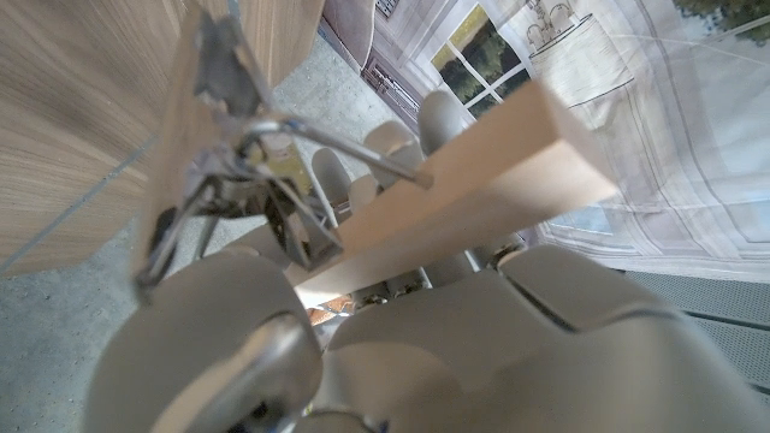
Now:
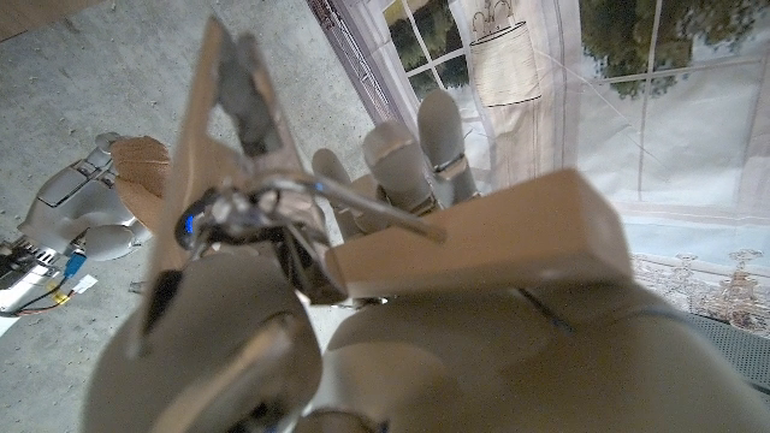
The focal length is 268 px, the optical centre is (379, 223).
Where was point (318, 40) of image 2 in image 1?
[375, 105]
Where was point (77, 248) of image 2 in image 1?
hidden
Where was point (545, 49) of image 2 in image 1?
[626, 30]
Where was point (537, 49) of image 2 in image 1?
[614, 34]
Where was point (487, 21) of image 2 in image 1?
[545, 29]
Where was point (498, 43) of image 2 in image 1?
[563, 45]
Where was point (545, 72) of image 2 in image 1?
[632, 53]
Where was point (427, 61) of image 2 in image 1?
[485, 88]
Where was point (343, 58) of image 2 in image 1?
[400, 112]
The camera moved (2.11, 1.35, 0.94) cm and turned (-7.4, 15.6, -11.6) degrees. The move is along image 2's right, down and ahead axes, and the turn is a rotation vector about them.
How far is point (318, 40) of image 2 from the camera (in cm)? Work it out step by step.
Same point in image 1: (375, 105)
Lens distortion: small, but non-square pixels can throw off triangulation
Estimated depth ≈ 78.9 cm
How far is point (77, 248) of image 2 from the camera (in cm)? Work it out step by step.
Same point in image 1: hidden, so can't triangulate
Estimated depth ≈ 33.3 cm
